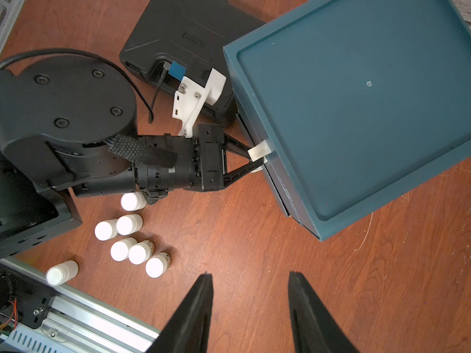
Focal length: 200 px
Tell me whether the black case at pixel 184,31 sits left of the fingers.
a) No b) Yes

b) Yes

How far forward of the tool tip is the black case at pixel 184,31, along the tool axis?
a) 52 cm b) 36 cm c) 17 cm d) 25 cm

b) 36 cm

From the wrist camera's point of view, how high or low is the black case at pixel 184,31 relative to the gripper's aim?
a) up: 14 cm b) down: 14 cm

a) up: 14 cm

